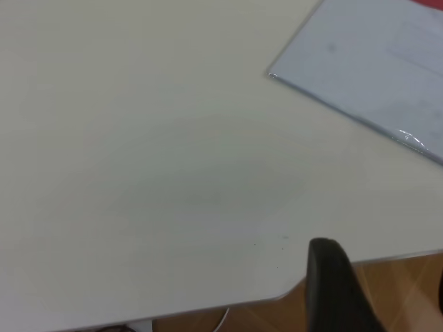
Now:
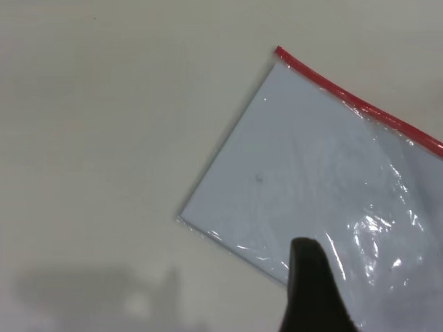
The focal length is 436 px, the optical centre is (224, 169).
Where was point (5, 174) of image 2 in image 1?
[145, 37]
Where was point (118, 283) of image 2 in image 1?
[217, 106]
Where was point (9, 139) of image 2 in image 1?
[149, 17]
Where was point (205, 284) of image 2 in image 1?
[283, 113]
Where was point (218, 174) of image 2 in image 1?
[296, 42]
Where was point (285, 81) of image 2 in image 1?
out of view
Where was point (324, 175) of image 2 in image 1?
[390, 44]
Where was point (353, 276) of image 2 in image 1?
[416, 117]
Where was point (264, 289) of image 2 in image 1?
[333, 120]
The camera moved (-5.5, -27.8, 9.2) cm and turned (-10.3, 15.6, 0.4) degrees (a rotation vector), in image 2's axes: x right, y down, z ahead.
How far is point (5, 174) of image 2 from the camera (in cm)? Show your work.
In image 1: (145, 37)
Lens distortion: small
Corrected for the turn = (145, 37) rotated by (10.3, -15.6, -0.4) degrees = (-2, -72)
Parallax in y = -72 - 174 = -246 px
Pixels from centre = -72 - 169 = -241 px
Depth = (focal length × move down - pixels from centre × move ahead) / parallax = (436 × (-27.8) - (-241) × 9.2) / (-246) = (-12120.8 - (-2217.2)) / (-246) = -9903.6 / (-246) = 40.3 cm
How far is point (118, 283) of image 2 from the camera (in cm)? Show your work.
In image 1: (217, 106)
Lens distortion: small
Corrected for the turn = (217, 106) rotated by (10.3, -15.6, -0.4) degrees = (90, 18)
Parallax in y = 18 - 283 = -265 px
Pixels from centre = 18 - 169 = -151 px
Depth = (focal length × move down - pixels from centre × move ahead) / parallax = (436 × (-27.8) - (-151) × 9.2) / (-265) = (-12120.8 - (-1389.2)) / (-265) = -10731.6 / (-265) = 40.5 cm
